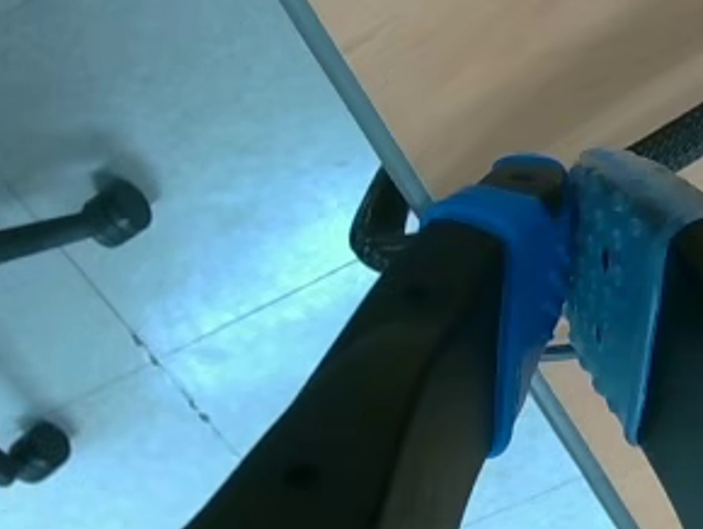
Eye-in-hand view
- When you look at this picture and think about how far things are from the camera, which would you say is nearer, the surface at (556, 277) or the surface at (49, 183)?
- The surface at (556, 277), I think.
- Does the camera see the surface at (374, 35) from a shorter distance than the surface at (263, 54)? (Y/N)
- Y
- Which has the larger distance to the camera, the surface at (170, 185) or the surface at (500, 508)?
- The surface at (500, 508) is the more distant one.
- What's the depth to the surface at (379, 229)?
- 326 mm, roughly.
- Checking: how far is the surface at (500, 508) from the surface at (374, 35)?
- Somewhere around 1174 mm.
